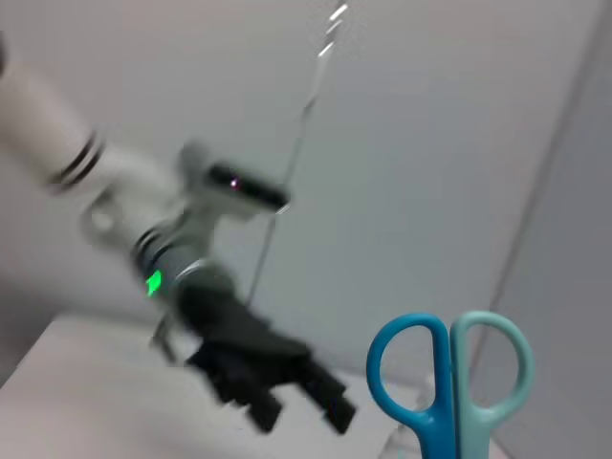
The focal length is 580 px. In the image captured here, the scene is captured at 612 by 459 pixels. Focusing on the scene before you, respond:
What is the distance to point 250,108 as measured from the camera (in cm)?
79.0

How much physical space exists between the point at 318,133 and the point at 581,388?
0.458 meters

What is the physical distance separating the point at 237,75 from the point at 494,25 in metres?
0.353

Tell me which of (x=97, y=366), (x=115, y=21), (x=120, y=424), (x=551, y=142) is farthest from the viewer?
(x=551, y=142)

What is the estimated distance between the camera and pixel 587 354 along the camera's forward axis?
0.667m

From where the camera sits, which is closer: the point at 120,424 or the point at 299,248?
the point at 120,424

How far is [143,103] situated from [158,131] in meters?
0.040

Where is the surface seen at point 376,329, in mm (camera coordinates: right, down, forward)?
(98, 152, 894)

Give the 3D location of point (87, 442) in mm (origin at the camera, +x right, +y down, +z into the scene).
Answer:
(-195, 183, 507)

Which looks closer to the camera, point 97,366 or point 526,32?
point 97,366

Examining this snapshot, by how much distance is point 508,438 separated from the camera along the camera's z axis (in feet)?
2.517

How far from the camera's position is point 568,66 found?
80.6 centimetres

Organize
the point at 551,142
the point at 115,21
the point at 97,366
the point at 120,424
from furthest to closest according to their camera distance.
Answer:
1. the point at 551,142
2. the point at 115,21
3. the point at 97,366
4. the point at 120,424

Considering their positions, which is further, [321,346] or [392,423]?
[321,346]

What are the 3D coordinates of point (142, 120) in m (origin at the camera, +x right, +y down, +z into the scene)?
(-0.224, -0.146, 0.767)

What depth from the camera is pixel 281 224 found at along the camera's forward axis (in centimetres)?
84.9

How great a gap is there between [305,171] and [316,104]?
9.6 cm

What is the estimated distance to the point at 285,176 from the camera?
83.3 centimetres

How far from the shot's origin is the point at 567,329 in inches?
27.96

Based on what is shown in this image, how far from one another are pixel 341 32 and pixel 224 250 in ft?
1.128

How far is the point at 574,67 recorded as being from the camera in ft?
2.646

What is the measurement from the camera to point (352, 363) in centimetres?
87.1

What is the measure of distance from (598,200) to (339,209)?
1.100 feet
